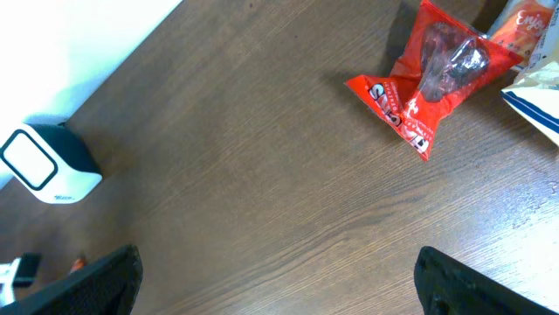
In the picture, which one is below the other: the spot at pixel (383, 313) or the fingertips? The spot at pixel (383, 313).
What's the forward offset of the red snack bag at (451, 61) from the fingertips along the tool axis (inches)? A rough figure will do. 9
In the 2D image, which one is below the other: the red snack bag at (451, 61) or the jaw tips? The jaw tips.
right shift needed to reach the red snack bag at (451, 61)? Yes.
